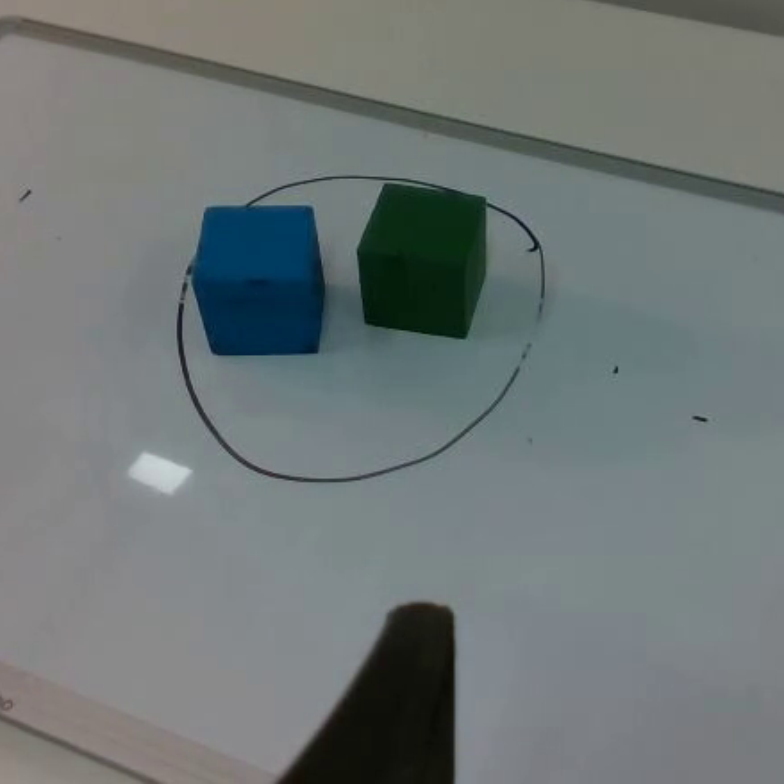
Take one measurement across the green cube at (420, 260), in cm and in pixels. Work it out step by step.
Physical size ≈ 6.5 cm
Edge pixels: (412, 330), (430, 190)
Apparent size = √((430 - 412)² + (330 - 190)²) = 141 px
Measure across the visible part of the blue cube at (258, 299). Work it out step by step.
Physical size ≈ 6.6 cm
Edge pixels: (257, 208), (260, 355)
Apparent size = √((260 - 257)² + (355 - 208)²) = 147 px
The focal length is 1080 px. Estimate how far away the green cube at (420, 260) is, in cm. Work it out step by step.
Depth = focal length × physical size / apparent size = 1080 × 6.5 / 141 = 49.8 cm
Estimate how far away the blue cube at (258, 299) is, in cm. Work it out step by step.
Depth = focal length × physical size / apparent size = 1080 × 6.6 / 147 = 48.5 cm
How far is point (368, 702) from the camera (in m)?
0.093
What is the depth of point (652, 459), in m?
0.462
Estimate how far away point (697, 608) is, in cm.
41.5
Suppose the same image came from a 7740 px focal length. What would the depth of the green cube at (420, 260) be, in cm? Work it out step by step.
Depth = focal length × physical size / apparent size = 7740 × 6.5 / 141 = 356.8 cm
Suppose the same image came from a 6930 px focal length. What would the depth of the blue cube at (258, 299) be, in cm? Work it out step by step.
Depth = focal length × physical size / apparent size = 6930 × 6.6 / 147 = 311.1 cm
